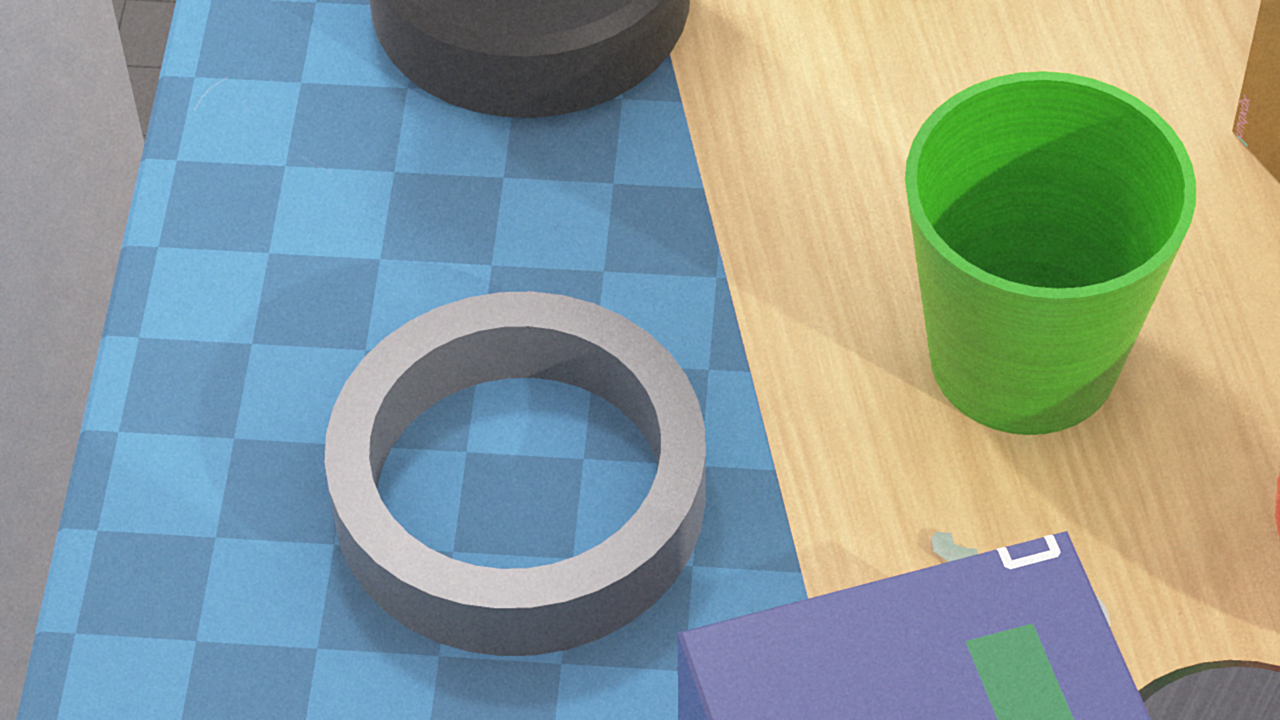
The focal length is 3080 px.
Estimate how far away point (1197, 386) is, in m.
0.84
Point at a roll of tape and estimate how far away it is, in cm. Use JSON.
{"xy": [494, 353], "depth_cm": 83.1}
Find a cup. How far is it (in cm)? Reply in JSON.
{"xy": [1044, 222], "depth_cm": 83.6}
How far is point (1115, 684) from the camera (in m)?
0.55
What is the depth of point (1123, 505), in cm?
81.4
